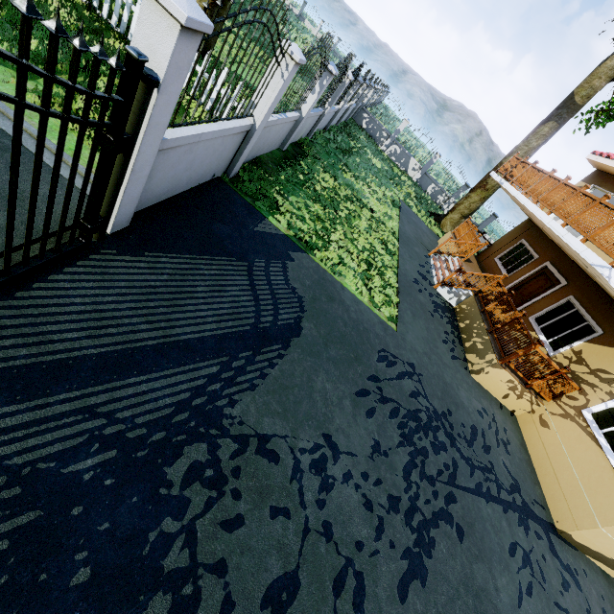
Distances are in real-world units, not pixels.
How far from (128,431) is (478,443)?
267 inches

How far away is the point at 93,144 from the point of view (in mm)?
2580

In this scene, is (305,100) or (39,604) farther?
(305,100)

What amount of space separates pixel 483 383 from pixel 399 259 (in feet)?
15.0

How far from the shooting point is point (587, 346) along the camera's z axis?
8.59 m

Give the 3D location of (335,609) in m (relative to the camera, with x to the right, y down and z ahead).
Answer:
(0.27, 2.94, 2.98)

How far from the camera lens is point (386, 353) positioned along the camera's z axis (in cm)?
636

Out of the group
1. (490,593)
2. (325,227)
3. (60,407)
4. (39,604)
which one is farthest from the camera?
(325,227)

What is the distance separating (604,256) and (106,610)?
46.5 ft

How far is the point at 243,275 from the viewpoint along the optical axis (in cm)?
496

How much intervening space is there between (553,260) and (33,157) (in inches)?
594

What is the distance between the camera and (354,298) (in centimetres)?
688

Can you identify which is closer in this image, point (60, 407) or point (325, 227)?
point (60, 407)

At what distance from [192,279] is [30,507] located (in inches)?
109

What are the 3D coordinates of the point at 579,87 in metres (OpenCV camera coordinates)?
(12.48, -10.02, 14.04)

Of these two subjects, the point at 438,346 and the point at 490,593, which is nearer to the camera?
the point at 490,593

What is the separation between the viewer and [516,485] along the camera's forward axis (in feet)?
21.6

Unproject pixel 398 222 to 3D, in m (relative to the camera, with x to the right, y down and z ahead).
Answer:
(4.06, -3.76, 13.61)

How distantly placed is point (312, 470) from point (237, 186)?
18.3 feet

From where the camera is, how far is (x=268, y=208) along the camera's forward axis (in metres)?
6.70

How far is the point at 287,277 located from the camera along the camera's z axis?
5.71m

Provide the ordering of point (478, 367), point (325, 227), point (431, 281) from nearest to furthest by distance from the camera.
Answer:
point (325, 227) < point (478, 367) < point (431, 281)

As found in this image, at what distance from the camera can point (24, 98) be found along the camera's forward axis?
183 cm
